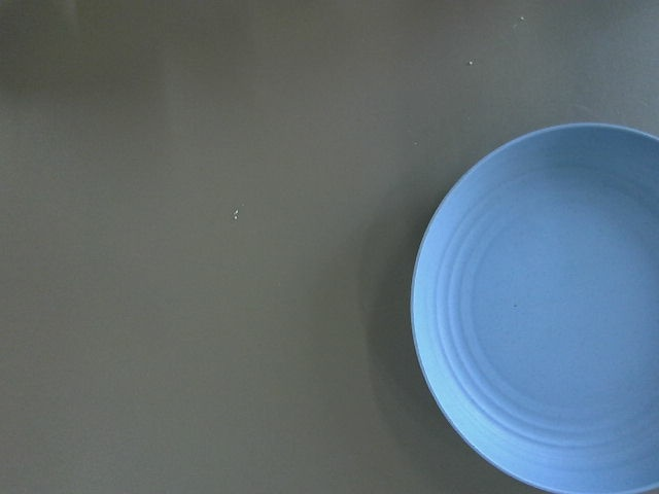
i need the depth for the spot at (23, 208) 30.6 centimeters
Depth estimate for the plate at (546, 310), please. 30.9 centimeters
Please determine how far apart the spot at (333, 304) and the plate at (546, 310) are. 13.8 centimeters
